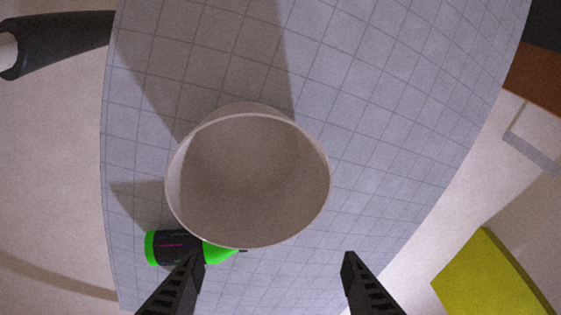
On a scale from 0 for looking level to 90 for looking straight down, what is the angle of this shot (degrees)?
59

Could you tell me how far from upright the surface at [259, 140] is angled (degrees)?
90

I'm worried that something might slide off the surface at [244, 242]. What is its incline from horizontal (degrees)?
79

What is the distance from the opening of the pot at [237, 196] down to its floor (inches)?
3.3

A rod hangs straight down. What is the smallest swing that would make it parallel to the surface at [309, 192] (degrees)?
11

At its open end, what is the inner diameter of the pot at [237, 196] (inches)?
6.9

